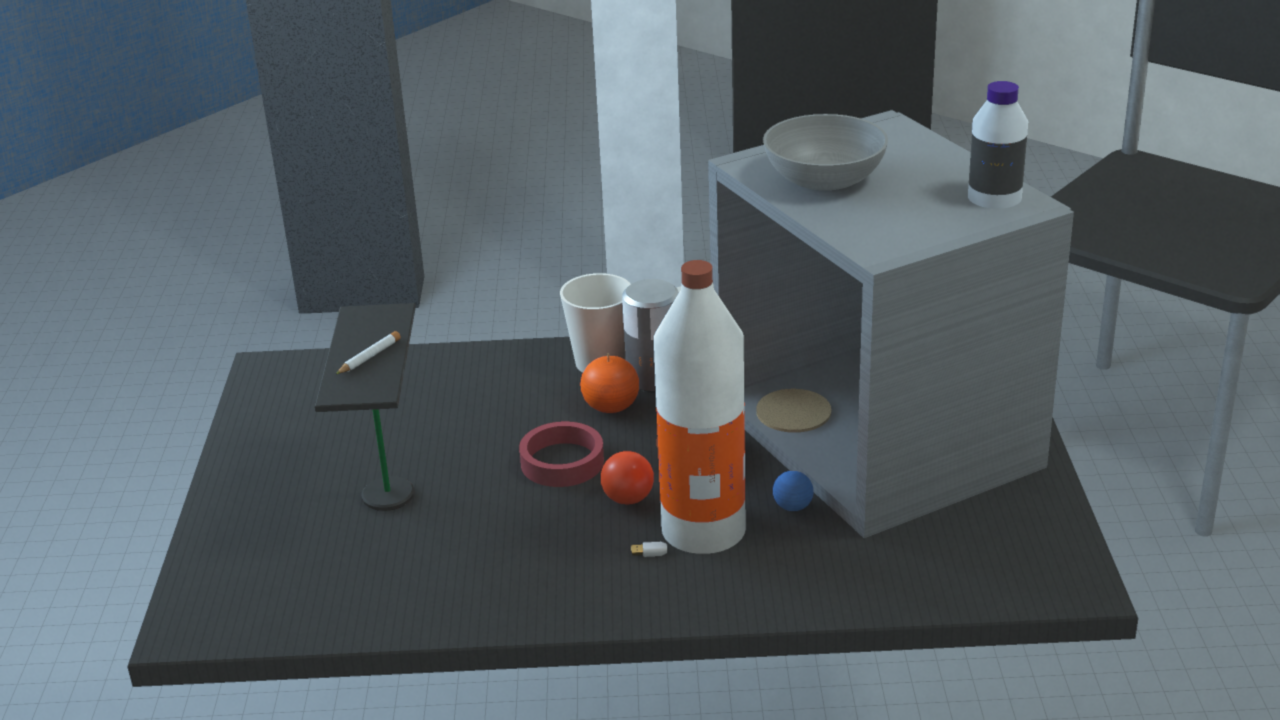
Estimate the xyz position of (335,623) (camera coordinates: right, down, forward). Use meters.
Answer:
(-0.301, 0.260, 1.658)

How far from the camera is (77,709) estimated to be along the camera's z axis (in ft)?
8.469

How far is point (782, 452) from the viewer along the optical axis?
1.851 m

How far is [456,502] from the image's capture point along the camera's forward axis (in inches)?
71.74

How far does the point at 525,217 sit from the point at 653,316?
2.062 meters

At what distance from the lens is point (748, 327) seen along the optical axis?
1924 millimetres

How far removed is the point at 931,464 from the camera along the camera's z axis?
68.44 inches

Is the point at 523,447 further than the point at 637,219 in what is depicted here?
No

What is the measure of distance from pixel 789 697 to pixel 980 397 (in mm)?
947

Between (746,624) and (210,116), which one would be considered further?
(210,116)

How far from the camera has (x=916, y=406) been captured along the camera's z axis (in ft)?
5.536

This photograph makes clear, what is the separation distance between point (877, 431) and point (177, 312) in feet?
7.624

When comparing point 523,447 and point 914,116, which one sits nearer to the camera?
point 523,447

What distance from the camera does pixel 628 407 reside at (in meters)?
1.969

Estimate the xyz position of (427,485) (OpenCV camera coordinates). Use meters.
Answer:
(-0.234, 0.138, 1.851)

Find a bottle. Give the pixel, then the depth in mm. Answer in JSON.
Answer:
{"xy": [700, 417], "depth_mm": 1641}

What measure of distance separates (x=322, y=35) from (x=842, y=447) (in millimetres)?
1812

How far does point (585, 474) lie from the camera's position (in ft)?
6.041

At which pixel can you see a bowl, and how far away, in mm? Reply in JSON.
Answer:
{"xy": [825, 148], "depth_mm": 1790}
